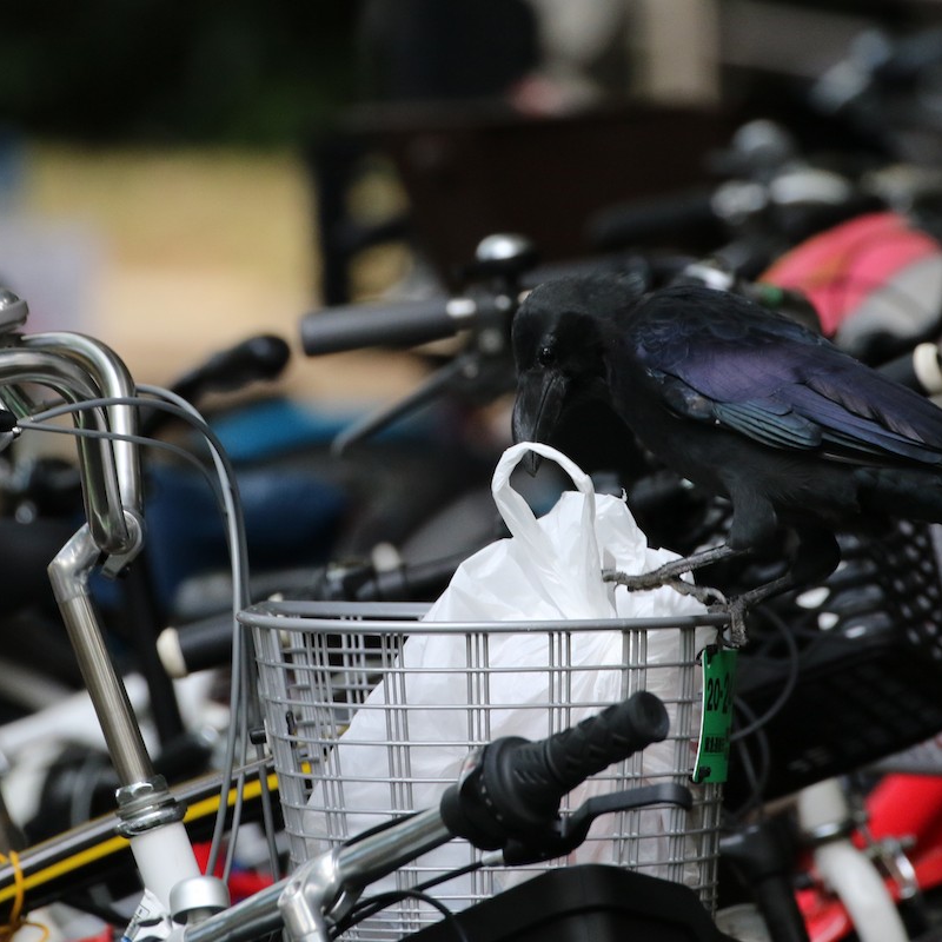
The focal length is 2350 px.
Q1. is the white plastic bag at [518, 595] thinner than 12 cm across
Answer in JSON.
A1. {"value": false}

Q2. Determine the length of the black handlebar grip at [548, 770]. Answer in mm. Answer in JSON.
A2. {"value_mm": 131}

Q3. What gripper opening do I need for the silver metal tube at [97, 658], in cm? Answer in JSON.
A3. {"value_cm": 2.1}

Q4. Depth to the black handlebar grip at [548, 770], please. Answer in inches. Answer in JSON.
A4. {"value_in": 49.3}

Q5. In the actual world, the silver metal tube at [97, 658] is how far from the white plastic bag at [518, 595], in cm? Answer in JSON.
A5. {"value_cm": 27.8}

